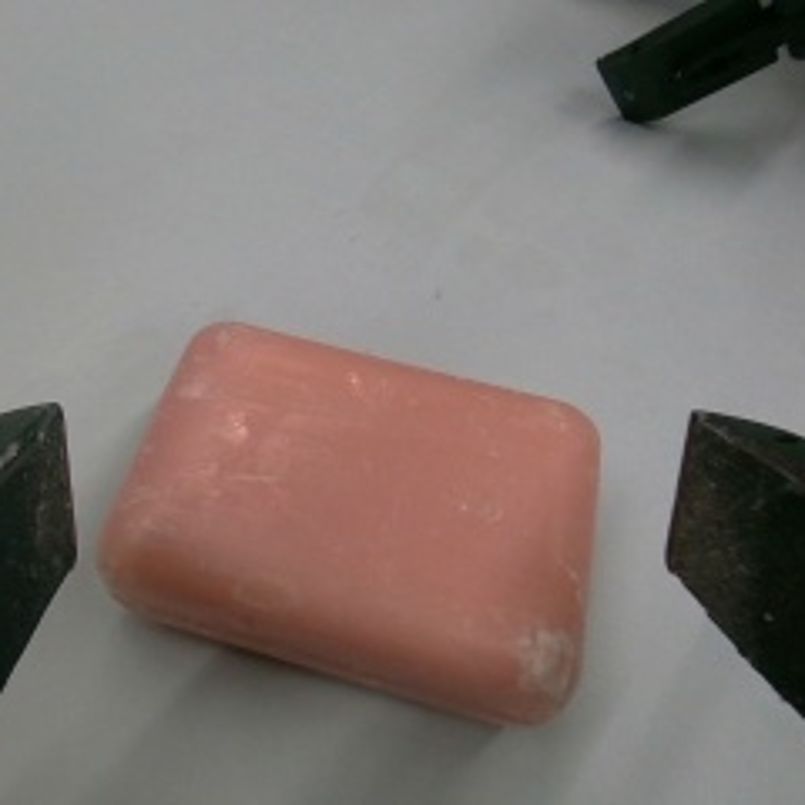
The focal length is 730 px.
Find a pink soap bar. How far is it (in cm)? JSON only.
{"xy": [350, 528], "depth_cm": 11.5}
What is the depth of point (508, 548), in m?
0.11
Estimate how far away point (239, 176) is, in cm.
20.1
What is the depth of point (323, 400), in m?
0.13
